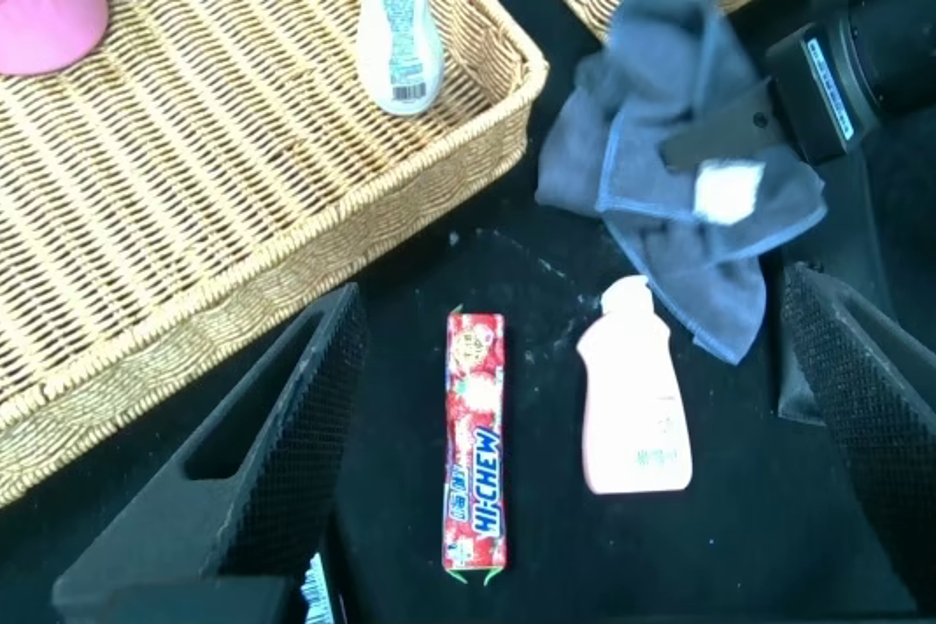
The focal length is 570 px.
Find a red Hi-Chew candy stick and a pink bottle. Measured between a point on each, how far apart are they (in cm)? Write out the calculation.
Red Hi-Chew candy stick: pixel (475, 442), depth ≈ 27.9 cm
Pink bottle: pixel (631, 412), depth ≈ 28.5 cm
Difference across the image ≈ 7.9 cm
Depth difference = 28.5 - 27.9 = 0.6 cm
Distance = √(difference across the image² + depth difference²) = √(7.9² + 0.6²) = 7.9 cm
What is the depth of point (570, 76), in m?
0.383
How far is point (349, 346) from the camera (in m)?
0.112
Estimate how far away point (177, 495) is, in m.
0.072
